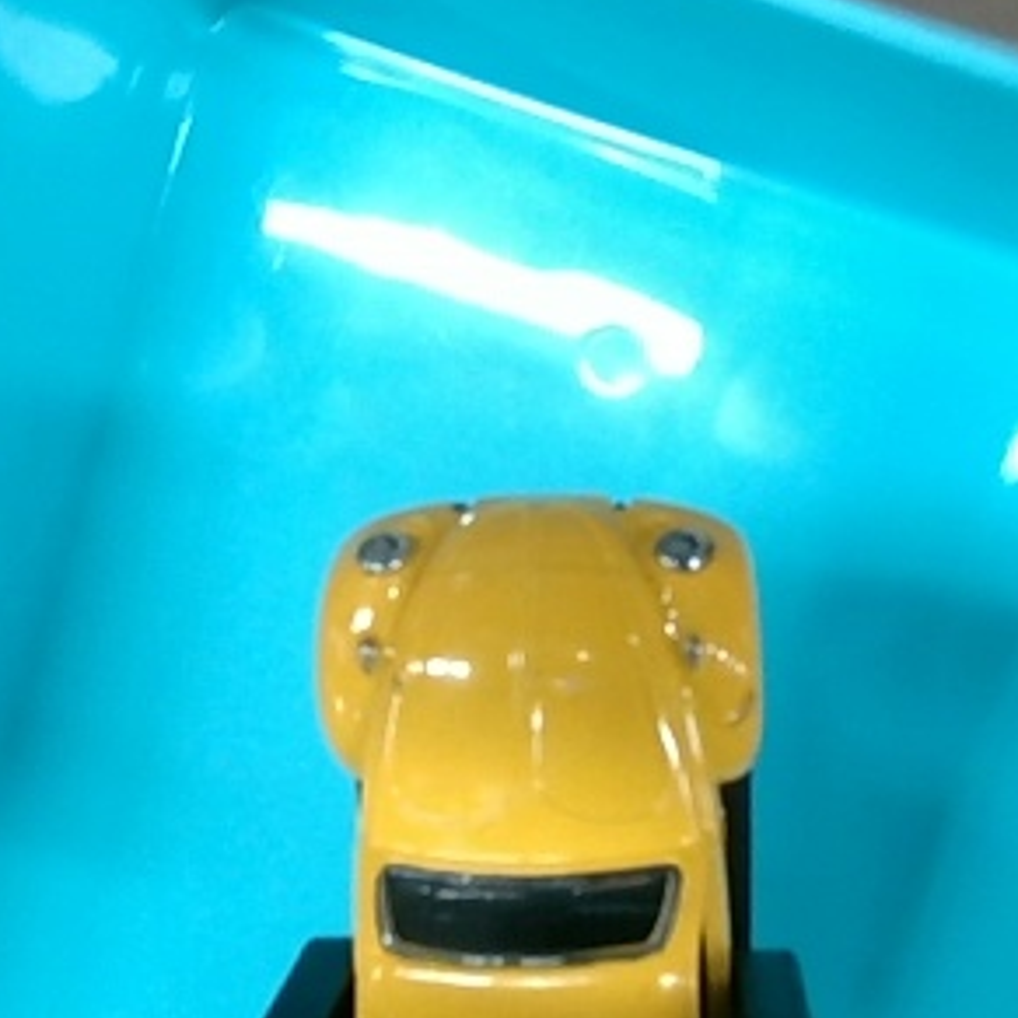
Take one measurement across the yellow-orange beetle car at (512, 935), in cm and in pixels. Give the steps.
Physical size ≈ 4.0 cm
Opposite edges: (354, 946), (731, 922)
Size in pixels = √((731 - 354)² + (946 - 922)²) = 378 px
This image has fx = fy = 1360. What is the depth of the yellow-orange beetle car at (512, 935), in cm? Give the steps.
Depth = focal length × physical size / size in pixels = 1360 × 4.0 / 378 = 14.4 cm
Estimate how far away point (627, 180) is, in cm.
30.6
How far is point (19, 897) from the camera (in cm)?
32.0
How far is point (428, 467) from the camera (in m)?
0.312
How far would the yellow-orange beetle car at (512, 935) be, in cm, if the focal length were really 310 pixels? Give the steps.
Depth = focal length × physical size / size in pixels = 310 × 4.0 / 378 = 3.3 cm
